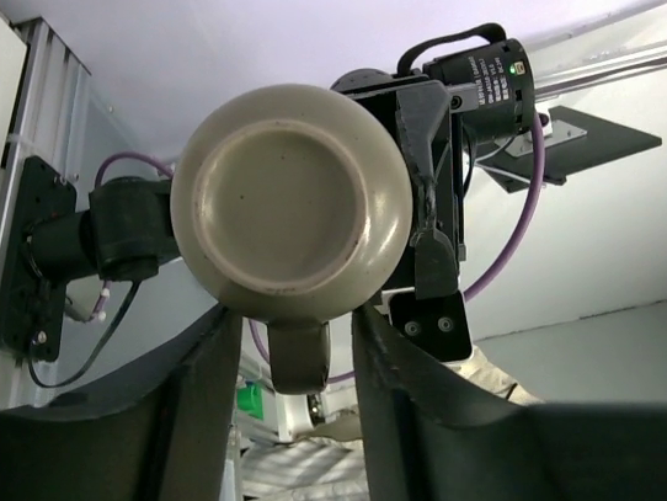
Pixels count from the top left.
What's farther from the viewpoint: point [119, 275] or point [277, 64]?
point [277, 64]
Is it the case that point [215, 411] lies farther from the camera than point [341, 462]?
No
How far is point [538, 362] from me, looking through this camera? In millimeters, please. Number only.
2354
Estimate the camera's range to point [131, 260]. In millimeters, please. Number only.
408
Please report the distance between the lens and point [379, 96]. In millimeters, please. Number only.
198
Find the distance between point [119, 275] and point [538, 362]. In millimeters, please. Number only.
2326
